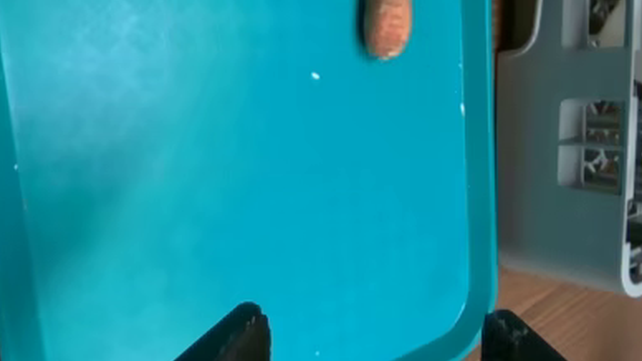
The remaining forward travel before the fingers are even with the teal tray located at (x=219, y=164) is 6.8 in.
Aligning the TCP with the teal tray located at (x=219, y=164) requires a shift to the left.
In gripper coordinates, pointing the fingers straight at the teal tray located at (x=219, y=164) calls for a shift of 3.2 in left and 2.4 in down.
